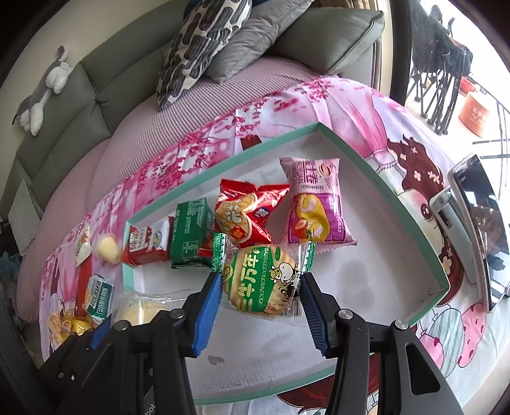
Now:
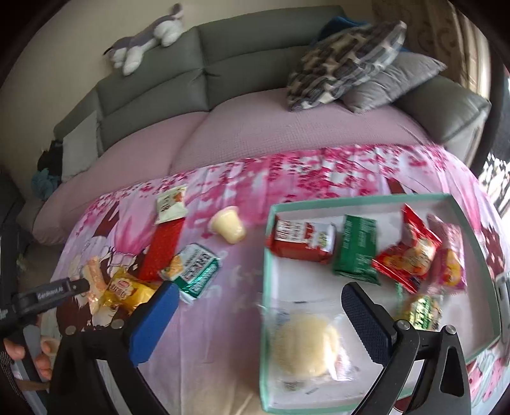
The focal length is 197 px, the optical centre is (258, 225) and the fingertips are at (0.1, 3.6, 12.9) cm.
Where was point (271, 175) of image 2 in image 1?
[139, 187]
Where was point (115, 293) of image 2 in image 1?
[64, 333]
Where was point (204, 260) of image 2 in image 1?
[98, 286]
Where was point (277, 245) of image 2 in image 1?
[131, 257]
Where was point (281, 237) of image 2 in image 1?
[131, 248]
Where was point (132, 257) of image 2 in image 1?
[74, 301]
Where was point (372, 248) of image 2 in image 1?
[197, 231]
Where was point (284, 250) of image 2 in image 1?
[138, 258]
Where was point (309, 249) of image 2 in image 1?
[148, 252]
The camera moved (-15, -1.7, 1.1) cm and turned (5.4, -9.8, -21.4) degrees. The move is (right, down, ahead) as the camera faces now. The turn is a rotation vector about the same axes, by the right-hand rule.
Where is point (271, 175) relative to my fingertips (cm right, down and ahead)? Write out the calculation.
Same point in image 1: (139, 187)
Lens distortion: too large to triangulate
Depth: about 32.8 cm
Right of the camera: about 2.2 cm
Down from the camera: about -8.5 cm
Offset = (right, down, depth) - fingertips = (2.2, -8.5, 32.8) - (0.1, 3.6, 12.9) = (2.1, -12.1, 19.9) cm
Between the fingers? no
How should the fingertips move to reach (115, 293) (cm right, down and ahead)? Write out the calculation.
Same point in image 1: (64, 333)
Lens distortion: too large to triangulate
Depth: about 18.8 cm
Right of the camera: about -18.2 cm
Down from the camera: about 8.7 cm
Offset = (right, down, depth) - fingertips = (-18.2, 8.7, 18.8) - (0.1, 3.6, 12.9) = (-18.3, 5.1, 5.9) cm
Between the fingers? no
